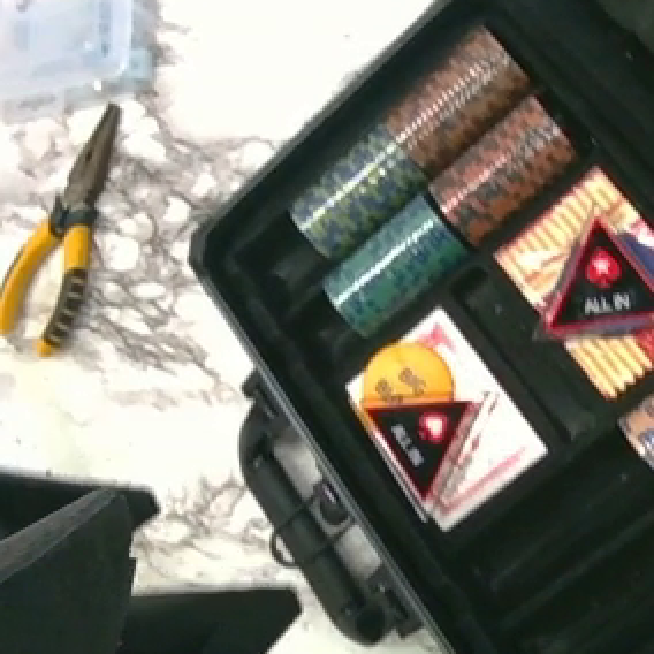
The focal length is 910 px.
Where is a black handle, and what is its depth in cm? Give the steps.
Position in the image: (360, 613)
Opposite edges: (247, 419), (370, 643)
Size in the image = sqrt((370 - 247)^2 + (643 - 419)^2) = 256 px
Physical size: about 13.3 cm
Distance = focal length * physical size / size in the image = 910 * 13.3 / 256 = 47.3 cm
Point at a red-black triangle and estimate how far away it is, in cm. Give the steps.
Position in the image: (604, 293)
Opposite edges: (561, 337), (638, 261)
Size in the image = sqrt((638 - 561)^2 + (337 - 261)^2) = 108 px
Physical size: about 4.8 cm
Distance = focal length * physical size / size in the image = 910 * 4.8 / 108 = 40.4 cm
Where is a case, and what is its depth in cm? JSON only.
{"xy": [544, 597], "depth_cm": 41.9}
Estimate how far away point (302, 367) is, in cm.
46.2
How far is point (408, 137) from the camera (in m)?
0.444
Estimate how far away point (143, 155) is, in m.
0.561
